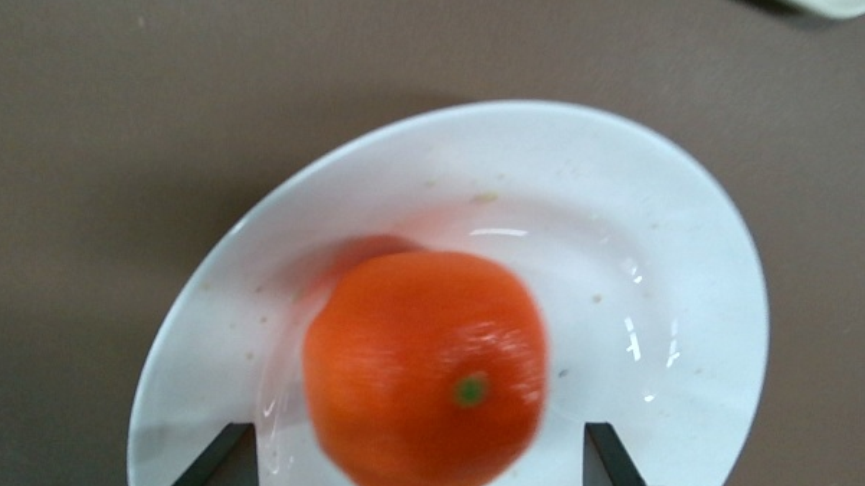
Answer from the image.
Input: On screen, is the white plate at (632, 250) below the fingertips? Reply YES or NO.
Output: NO
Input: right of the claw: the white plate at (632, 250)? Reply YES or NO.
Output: YES
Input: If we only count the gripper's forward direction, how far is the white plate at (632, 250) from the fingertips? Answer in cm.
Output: Around 4.6 cm
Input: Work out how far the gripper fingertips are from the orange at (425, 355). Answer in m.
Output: Around 0.037 m
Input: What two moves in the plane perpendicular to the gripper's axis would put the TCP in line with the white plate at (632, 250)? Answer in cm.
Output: 7.5 cm right and 4.9 cm up
